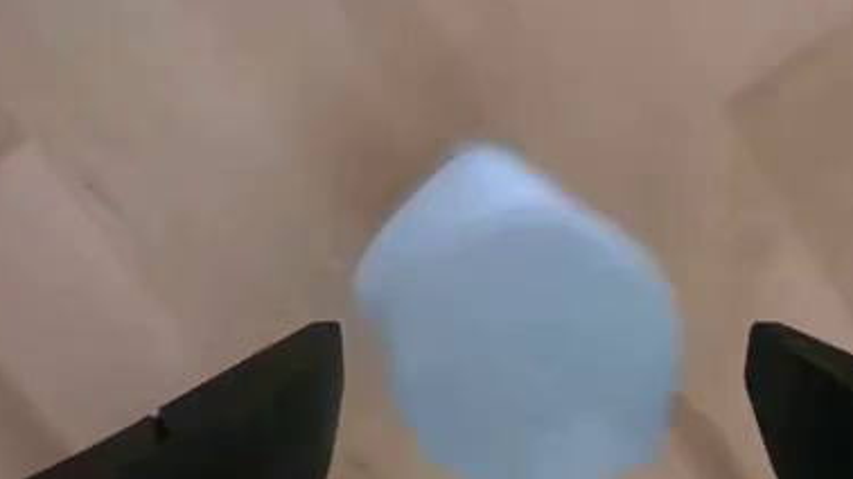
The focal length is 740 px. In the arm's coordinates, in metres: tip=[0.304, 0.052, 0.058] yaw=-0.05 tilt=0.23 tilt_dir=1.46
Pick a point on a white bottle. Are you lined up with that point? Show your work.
White bottle: at (513, 294)
Spot straight below the gripper: (555, 347)
Error right in the picture ~ -0.006 m
Error up in the picture ~ 0.008 m
Picture right, in the arm's axes = (cos(yaw), sin(yaw)) = (cos(-0.05), sin(-0.05)) = (0.999, -0.050)
Picture up, in the arm's axes = (-sin(yaw), cos(yaw)) = (0.050, 0.999)
Move = error right * picture right + error up * picture up = -0.006 * (0.999, -0.050) + 0.008 * (0.050, 0.999) = (-0.006, 0.008) m
Target = tip + move = (0.304, 0.052) + (-0.006, 0.008) = (0.298, 0.060) m
Distance to move = sqrt((-0.006)**2 + 0.008**2) = 0.010 m
Lined up (within 0.02 m)? 0.010 < 0.02, so yes
